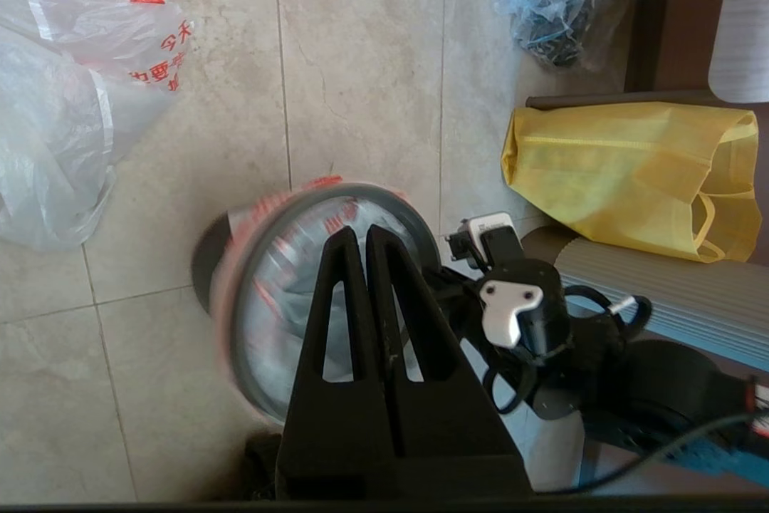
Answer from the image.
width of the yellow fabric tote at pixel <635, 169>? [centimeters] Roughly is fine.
Maybe 24 cm.
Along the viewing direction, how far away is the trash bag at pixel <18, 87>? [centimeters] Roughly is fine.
About 44 cm.
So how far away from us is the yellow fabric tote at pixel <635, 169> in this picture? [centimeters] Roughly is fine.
Looks like 72 cm.
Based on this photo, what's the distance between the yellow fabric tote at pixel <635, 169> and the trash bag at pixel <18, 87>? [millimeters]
Estimated: 838 mm.
